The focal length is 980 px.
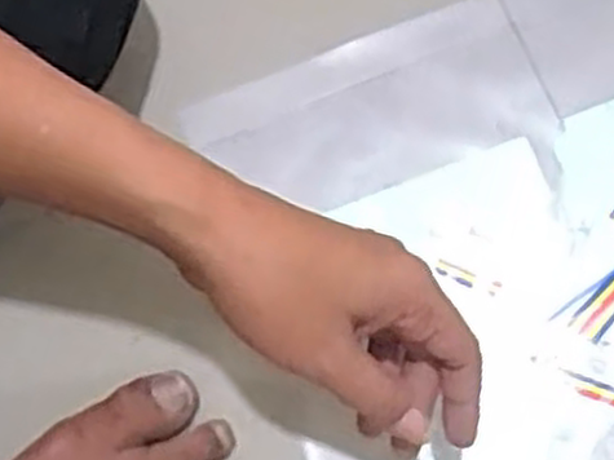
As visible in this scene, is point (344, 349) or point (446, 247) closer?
point (344, 349)

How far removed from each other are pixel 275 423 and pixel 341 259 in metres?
0.16

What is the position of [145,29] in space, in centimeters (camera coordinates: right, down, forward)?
(-9.3, -11.8, 59.1)

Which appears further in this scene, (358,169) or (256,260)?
(358,169)

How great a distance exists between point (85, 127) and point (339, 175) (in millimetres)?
202

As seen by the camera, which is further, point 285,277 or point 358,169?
point 358,169

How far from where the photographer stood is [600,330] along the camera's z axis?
1.741ft

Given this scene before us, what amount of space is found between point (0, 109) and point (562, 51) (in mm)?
333

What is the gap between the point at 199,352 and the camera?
1.827ft

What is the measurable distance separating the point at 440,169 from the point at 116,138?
0.22 metres

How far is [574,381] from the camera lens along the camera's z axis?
524 millimetres

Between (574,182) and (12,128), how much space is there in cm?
31.2

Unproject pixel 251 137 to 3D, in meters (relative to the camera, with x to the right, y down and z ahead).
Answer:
(-0.031, -0.053, 0.573)

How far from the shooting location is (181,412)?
0.53 m

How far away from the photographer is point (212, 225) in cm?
39.3

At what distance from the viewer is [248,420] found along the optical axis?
54.3 cm

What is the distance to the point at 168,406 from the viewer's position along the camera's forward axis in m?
0.53

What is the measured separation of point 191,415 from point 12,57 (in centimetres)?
21.6

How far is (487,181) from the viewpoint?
556 mm

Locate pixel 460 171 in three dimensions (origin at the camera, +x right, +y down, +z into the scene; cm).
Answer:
(8.9, -3.4, 55.9)

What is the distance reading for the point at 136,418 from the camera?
0.53 m
